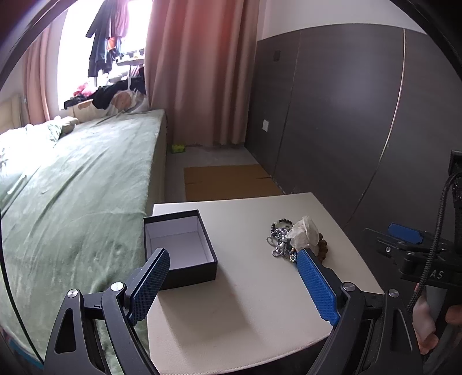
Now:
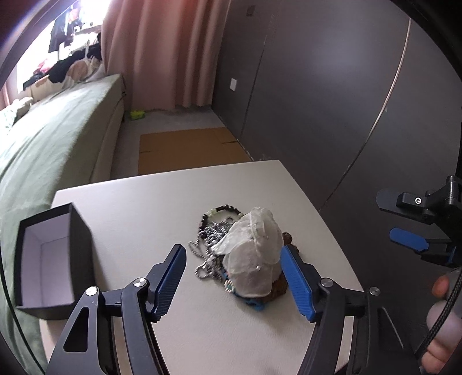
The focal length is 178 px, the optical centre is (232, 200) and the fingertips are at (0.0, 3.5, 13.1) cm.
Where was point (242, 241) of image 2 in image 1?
[300, 232]
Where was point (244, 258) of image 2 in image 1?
[301, 240]
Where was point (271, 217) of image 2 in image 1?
[313, 222]
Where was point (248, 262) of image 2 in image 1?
[303, 241]
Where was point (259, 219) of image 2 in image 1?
[307, 222]
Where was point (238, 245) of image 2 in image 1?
[298, 233]
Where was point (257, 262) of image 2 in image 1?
[308, 242]
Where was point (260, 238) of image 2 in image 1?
[308, 231]
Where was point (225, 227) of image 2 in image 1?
[287, 229]
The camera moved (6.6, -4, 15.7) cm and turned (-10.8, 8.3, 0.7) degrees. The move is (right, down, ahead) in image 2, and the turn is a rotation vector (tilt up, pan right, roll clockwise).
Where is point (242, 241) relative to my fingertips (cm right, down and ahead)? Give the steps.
Same point in image 1: (300, 232)
Lens distortion: too large to triangulate
Depth ≈ 15.8 cm
Right of the camera = (x - centre x) · depth / focal length = (242 - 232) · 15.8 / 178 = 0.9 cm
Down from the camera = (y - centre y) · depth / focal length = (241 - 200) · 15.8 / 178 = 3.6 cm
From the fingertips = (right, down, depth) - fingertips = (0.9, 3.6, 15.8) - (0.0, 3.5, 13.1) = (0.9, 0.1, 2.7) cm
Between the fingers? no
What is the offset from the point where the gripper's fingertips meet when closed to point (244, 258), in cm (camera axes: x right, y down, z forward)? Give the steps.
Same point in image 1: (301, 240)
Lens distortion: small
With the camera's turn undone = (301, 240) rotated by (10.8, -8.3, -0.7) degrees = (272, 204)
Disparity in y = 204 - 258 = -54 px
Pixels from centre = 204 - 200 = 4 px
Depth = (focal length · move down - pixels from centre · move ahead) / disparity = (178 · (-4) - 4 · 15.7) / (-54) = (-712 - 62.8) / (-54) = -774.8 / (-54) = 14.3 cm
Right of the camera ≈ 1.0 cm
Down from the camera ≈ 4.9 cm
From the fingertips = (right, down, depth) - fingertips = (1.0, 4.9, 14.3) - (0.0, 3.5, 13.1) = (1.0, 1.4, 1.2) cm
Between the fingers? maybe
